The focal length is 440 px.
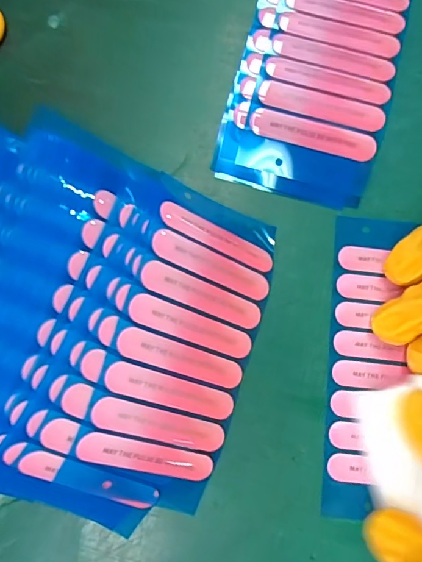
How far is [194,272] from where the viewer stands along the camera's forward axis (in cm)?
15.5

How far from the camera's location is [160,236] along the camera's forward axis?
150 millimetres

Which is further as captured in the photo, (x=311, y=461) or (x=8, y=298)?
(x=311, y=461)

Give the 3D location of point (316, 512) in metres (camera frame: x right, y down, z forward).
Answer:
(0.039, 0.086, 0.160)

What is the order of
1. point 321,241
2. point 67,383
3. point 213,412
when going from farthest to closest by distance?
point 321,241 → point 213,412 → point 67,383

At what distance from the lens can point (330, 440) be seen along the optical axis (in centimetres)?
16.6

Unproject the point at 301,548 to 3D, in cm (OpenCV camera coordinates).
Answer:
(3.3, 9.8, 15.8)

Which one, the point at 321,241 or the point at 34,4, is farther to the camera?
the point at 34,4

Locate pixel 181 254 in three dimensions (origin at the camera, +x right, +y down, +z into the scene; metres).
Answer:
(-0.010, -0.009, 0.153)

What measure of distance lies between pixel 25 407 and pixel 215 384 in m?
0.064

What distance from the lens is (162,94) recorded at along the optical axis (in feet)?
0.655

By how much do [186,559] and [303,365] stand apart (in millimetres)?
83

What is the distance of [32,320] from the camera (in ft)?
0.449

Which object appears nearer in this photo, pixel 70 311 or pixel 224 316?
pixel 70 311

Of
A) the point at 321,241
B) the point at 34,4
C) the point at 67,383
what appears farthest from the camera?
the point at 34,4

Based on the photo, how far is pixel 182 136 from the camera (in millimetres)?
194

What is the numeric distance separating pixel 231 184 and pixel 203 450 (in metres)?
0.108

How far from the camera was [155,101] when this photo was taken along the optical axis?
0.198 meters

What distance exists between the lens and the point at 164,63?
202 mm

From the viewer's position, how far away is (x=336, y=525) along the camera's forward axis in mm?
160

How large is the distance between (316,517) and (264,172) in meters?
0.137

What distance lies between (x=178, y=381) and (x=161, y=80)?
135 millimetres
